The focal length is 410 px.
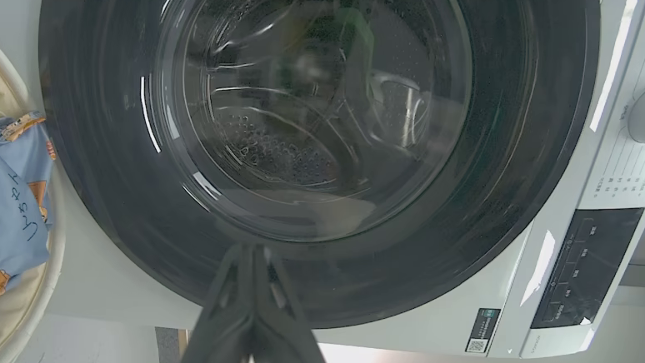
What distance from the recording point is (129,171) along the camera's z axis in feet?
1.367

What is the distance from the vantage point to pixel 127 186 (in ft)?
1.381

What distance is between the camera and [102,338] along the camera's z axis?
0.988 metres

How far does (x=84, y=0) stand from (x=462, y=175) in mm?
397

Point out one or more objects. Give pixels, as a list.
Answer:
- glass [317,87]

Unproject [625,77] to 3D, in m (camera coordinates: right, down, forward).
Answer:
(0.278, -0.096, 0.419)

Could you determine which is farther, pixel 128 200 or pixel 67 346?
pixel 67 346

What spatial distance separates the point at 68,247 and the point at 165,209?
6.37 inches

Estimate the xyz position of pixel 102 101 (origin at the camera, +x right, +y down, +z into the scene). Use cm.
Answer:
(-21.5, -7.9, 38.4)

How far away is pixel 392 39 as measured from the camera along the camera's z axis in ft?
1.399

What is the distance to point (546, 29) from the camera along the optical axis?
1.266ft

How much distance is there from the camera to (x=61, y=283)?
50.5 cm

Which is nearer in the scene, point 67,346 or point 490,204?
point 490,204

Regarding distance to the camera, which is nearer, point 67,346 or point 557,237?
point 557,237

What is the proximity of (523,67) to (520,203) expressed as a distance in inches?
5.02

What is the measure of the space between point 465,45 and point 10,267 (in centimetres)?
45.1

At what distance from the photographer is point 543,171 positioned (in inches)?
16.50

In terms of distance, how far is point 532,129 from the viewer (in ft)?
1.369
